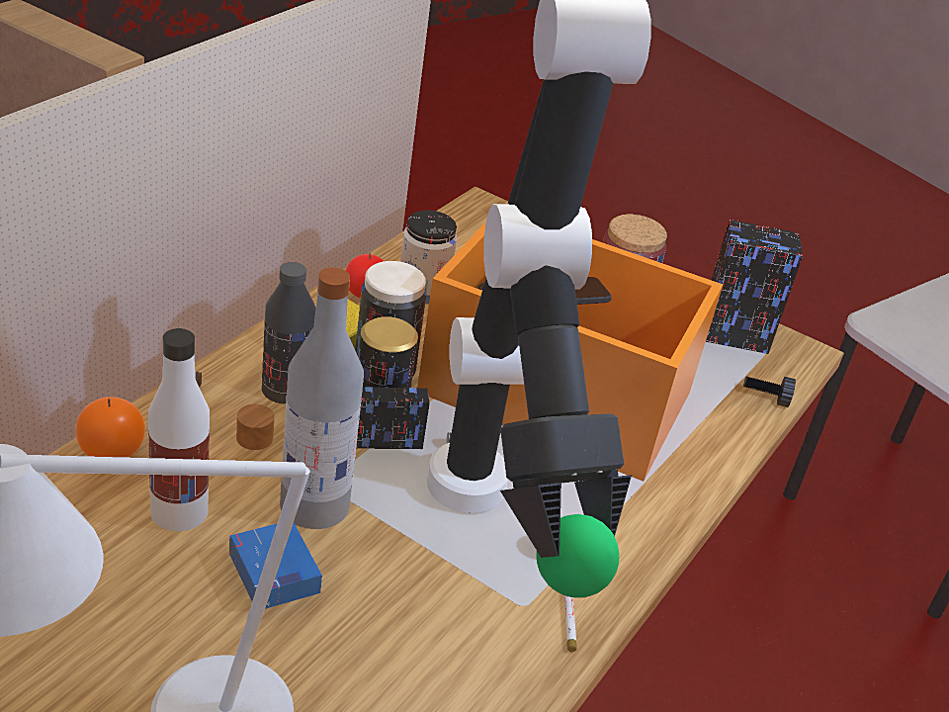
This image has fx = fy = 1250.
1. how far is the box @ (292,571) from the jar @ (429,243) in real life
Measure in cm. Use a full sentence.
A straight line from the jar @ (429,243) to the box @ (292,571) would be 55cm long.
2. Which of these two is further from the camera: the jar @ (429,243), the box @ (292,571)? Use a full sentence.
Of the jar @ (429,243) and the box @ (292,571), the more remote from the camera is the jar.
3. what depth is the ball @ (581,558) at
Measure in cm. Use a full sentence.
As far as I can tell, the ball @ (581,558) is 98cm from the camera.
4. The ball @ (581,558) from the bottle @ (285,328), distance (cm)? Use a full sentence.
The distance separating the ball @ (581,558) and the bottle @ (285,328) is roughly 58cm.
